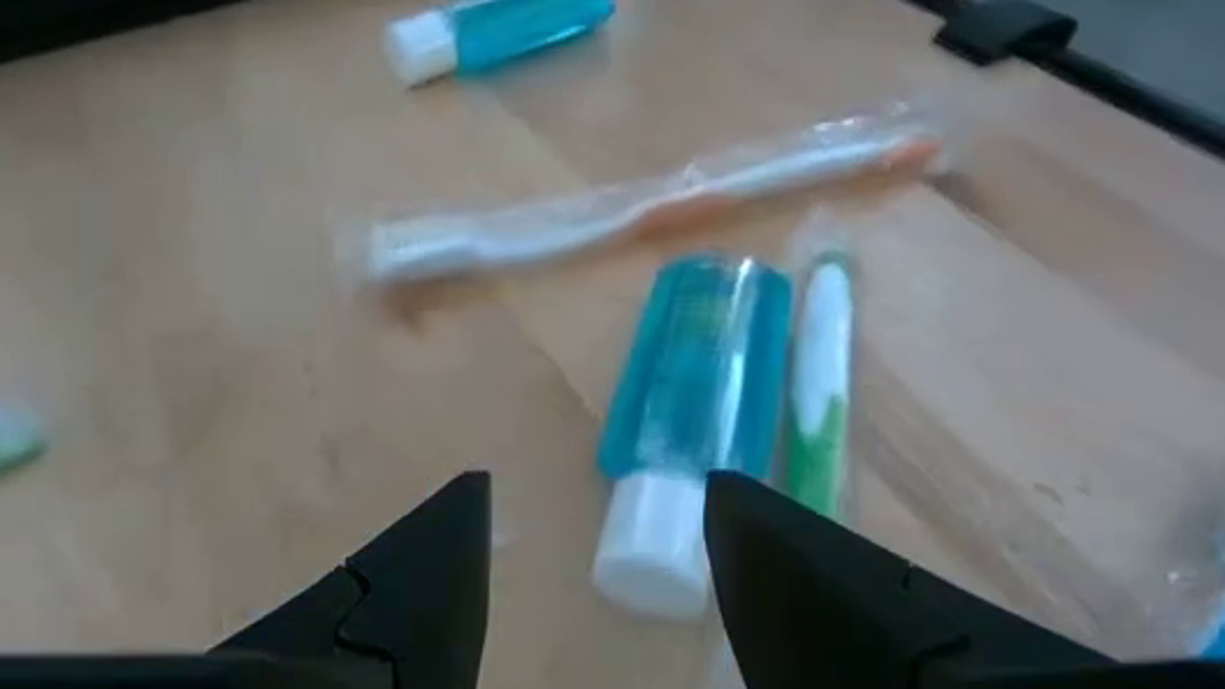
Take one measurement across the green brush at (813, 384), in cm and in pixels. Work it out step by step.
Real size ~ 1.3 cm
Endpoints: (792, 383), (850, 387)
Size in pixels = sqrt((850 - 792)**2 + (387 - 383)**2) = 58 px
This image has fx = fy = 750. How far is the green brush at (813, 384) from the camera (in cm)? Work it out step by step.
Distance from the camera = focal length * real size / size in pixels = 750 * 1.3 / 58 = 16.8 cm
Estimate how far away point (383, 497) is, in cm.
17.1
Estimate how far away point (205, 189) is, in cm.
24.9
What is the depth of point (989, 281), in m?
0.208
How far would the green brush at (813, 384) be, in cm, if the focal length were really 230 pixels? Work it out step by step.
Distance from the camera = focal length * real size / size in pixels = 230 * 1.3 / 58 = 5.2 cm
